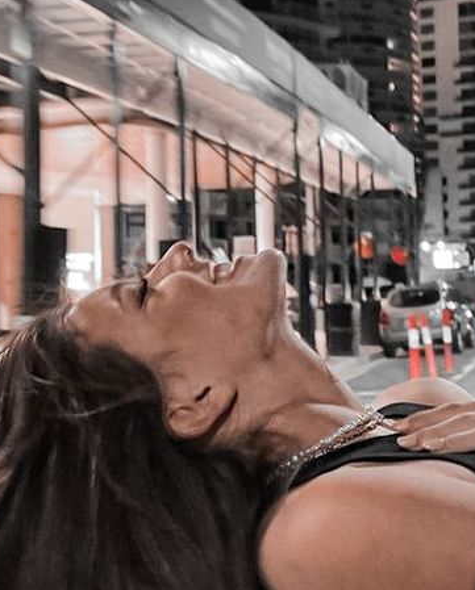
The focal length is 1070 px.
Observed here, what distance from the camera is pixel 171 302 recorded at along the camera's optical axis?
1.93 m

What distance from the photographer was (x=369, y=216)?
103ft

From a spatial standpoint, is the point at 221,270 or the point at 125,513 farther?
the point at 221,270

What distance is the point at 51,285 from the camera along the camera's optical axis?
2391 millimetres

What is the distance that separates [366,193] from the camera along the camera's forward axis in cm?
3524

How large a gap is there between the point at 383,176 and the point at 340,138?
350 inches

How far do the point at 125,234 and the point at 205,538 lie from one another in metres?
15.1

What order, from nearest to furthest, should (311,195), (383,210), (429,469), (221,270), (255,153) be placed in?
1. (429,469)
2. (221,270)
3. (255,153)
4. (311,195)
5. (383,210)

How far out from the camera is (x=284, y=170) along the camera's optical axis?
80.0 feet

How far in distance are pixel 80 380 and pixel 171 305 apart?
23 cm

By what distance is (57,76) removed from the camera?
12774 mm

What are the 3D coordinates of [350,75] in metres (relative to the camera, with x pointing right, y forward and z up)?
(4.69, 43.80, 9.11)

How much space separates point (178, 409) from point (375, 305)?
70.9 ft

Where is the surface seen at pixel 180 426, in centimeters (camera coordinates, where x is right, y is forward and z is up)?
(-9, 178, -21)

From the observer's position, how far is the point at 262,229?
2579cm

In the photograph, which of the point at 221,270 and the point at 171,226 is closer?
the point at 221,270

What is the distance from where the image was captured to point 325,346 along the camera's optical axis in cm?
2104

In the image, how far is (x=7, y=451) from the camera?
1.75 metres

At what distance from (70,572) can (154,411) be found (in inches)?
11.1

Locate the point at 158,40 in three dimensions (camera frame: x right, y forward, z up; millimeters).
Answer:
(-840, 11252, 2710)

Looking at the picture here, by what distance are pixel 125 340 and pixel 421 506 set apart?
741 millimetres

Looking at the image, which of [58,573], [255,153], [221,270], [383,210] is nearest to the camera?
[58,573]
